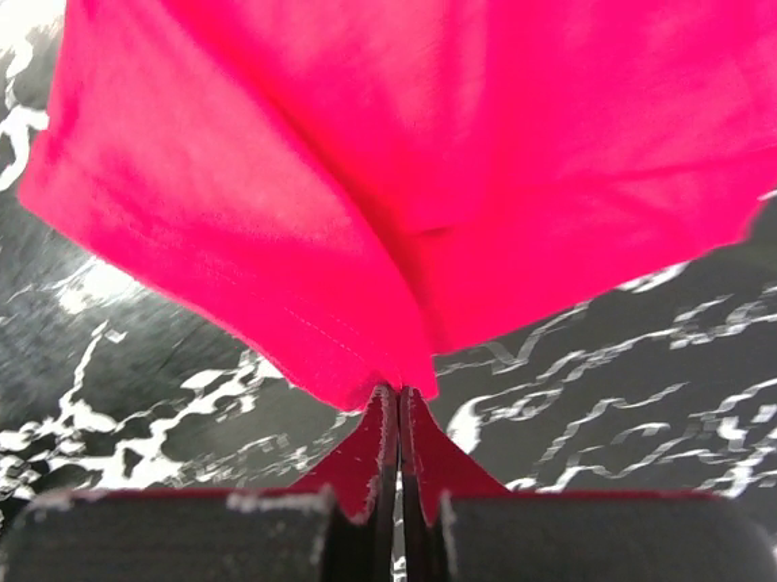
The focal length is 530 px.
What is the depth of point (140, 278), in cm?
22.0
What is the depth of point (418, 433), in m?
0.105
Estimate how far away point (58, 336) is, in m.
0.225
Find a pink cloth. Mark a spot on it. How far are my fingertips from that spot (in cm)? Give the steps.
Where the fingertips would meet: pixel (398, 399), depth ≈ 14.9 cm
Pink cloth: pixel (374, 183), depth ≈ 21.8 cm
Forward = object depth − fingertip depth = 21.8 − 14.9 = 6.9 cm
Right of the fingertips ≈ -1.1 cm
Down from the fingertips ≈ -8.0 cm
Total distance = √(forward² + right² + down²) = √(6.9² + (-1.1)² + (-8.0)²) = 10.6 cm
